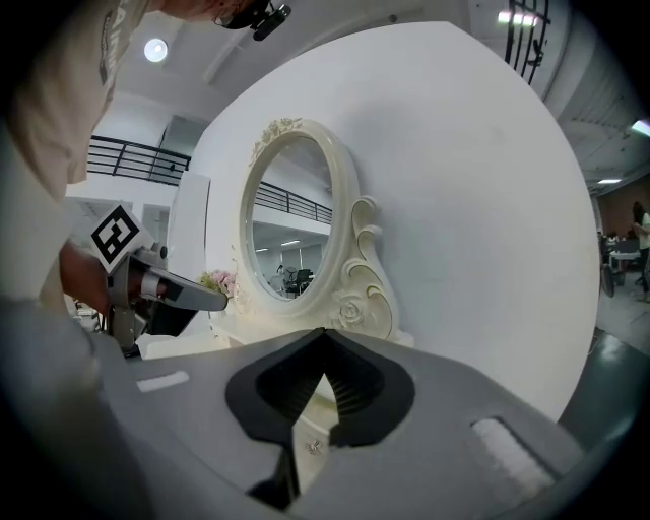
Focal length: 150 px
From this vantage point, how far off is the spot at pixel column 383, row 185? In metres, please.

0.322 metres

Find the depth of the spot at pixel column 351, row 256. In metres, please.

0.314 metres

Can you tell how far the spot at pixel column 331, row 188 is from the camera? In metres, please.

0.372 metres

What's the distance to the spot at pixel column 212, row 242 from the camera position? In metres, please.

0.933 metres

